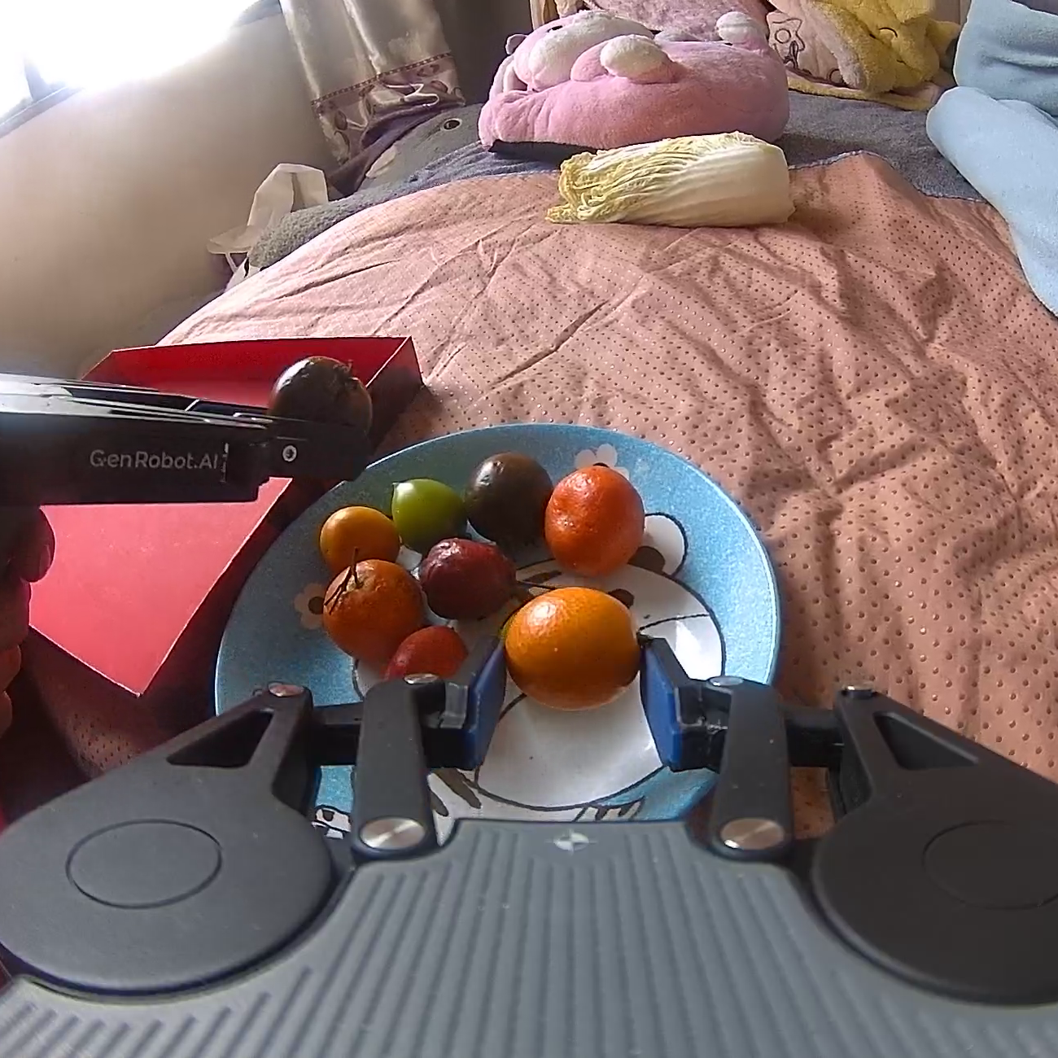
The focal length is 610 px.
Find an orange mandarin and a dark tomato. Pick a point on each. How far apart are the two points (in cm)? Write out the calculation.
Orange mandarin: pixel (573, 648), depth ≈ 13.1 cm
Dark tomato: pixel (508, 497), depth ≈ 24.1 cm
Gap in the image plane ≈ 4.4 cm
Depth gap = 24.1 − 13.1 = 11.0 cm
Total distance = √(gap in the image plane² + depth gap²) = √(4.4² + 11.0²) = 11.8 cm
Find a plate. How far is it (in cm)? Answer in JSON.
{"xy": [746, 570], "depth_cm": 20.3}
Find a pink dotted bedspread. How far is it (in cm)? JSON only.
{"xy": [860, 391], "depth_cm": 27.7}
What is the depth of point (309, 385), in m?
0.192
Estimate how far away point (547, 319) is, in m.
0.374
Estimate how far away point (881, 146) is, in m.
0.587
